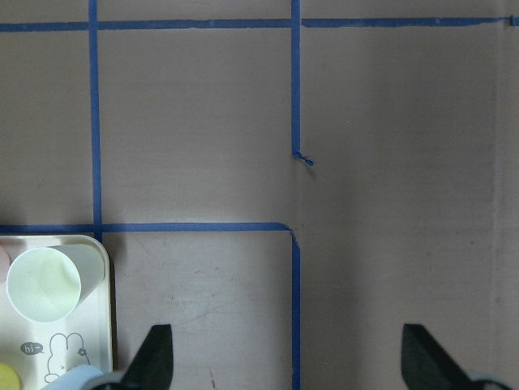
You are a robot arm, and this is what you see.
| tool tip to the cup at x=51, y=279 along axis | 272 mm |
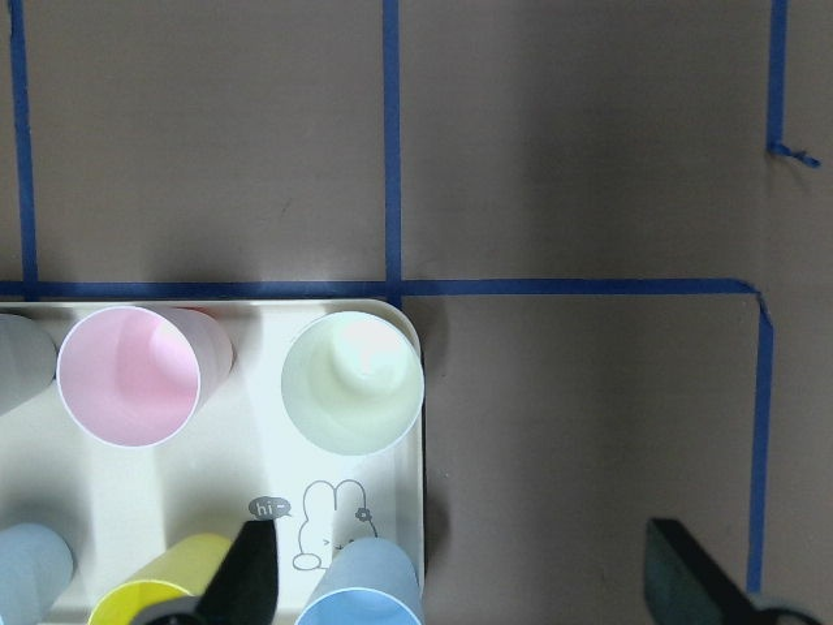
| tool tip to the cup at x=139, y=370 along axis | 210 mm |
